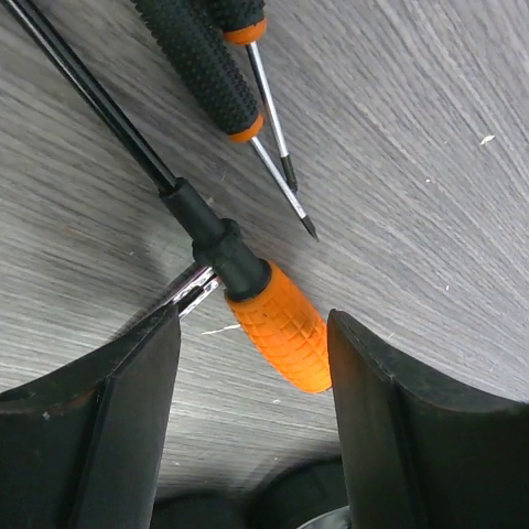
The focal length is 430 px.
Prompt: How long is a straight line from the fingertips to the screwdriver @ (181, 27)? Tell me briefly.
Response: My estimate: 9.0 cm.

Prompt: what depth is the ribbed orange handle at
Answer in a sentence.
Response: It's 14.8 cm away.

Prompt: Please report the left/right offset of the ribbed orange handle from the gripper. Tell me briefly.
Response: 1.1 cm right, more or less.

